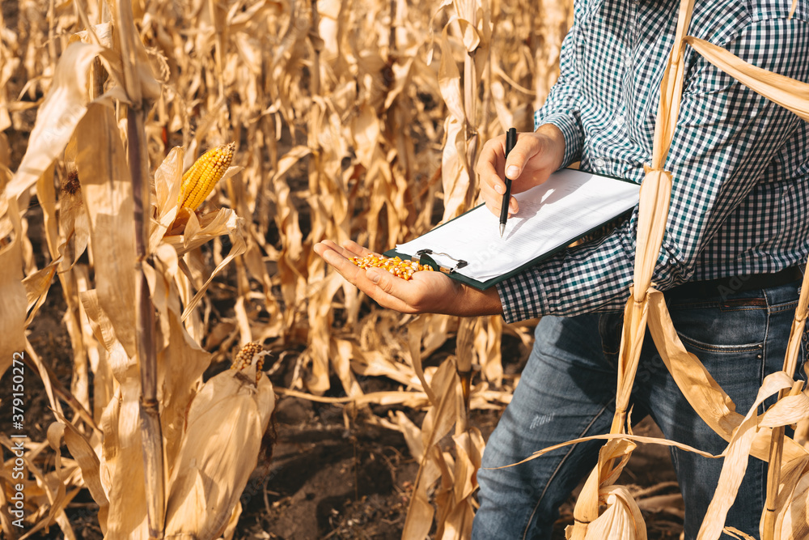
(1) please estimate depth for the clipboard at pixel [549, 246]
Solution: 943 mm
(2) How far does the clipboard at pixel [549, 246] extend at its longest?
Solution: 291 mm
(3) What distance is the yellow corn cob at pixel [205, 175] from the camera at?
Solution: 979 mm
